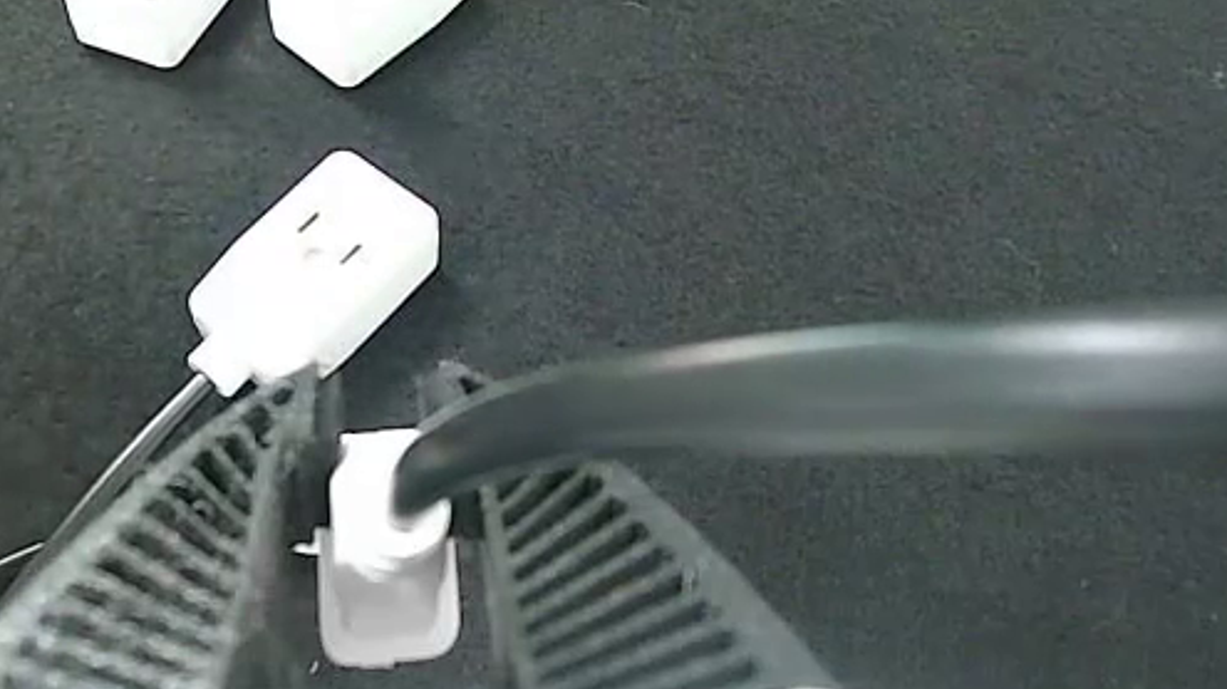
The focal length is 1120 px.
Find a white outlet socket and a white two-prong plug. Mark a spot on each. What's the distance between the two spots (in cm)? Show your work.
White outlet socket: pixel (321, 261), depth ≈ 22.4 cm
White two-prong plug: pixel (385, 568), depth ≈ 11.1 cm
Gap in the image plane ≈ 3.5 cm
Depth gap = 22.4 − 11.1 = 11.3 cm
Total distance = √(gap in the image plane² + depth gap²) = √(3.5² + 11.3²) = 11.8 cm
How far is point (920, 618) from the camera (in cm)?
20.5
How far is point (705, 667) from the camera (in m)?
0.084
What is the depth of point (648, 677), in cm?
8.4
